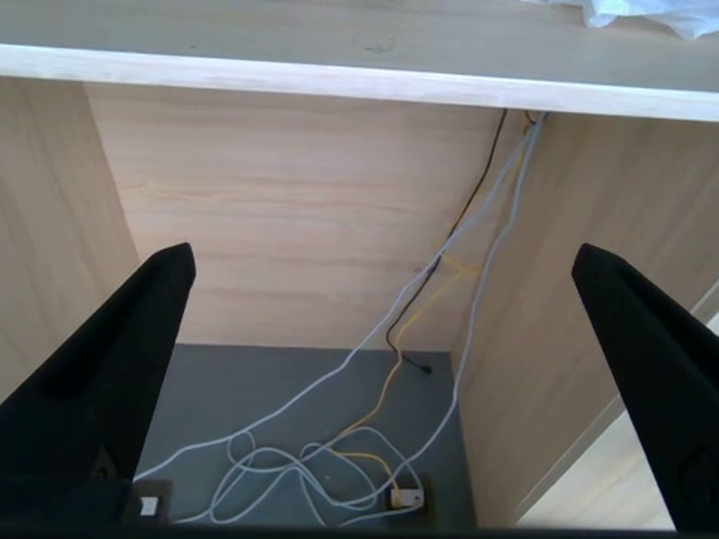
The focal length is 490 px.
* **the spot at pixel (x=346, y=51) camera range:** 30 cm.
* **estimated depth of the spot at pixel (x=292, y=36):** 31 cm.
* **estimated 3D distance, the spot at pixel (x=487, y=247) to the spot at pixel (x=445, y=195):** 17 cm.
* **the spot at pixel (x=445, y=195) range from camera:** 99 cm.
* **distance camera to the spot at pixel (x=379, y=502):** 110 cm.
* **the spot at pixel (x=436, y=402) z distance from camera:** 125 cm.
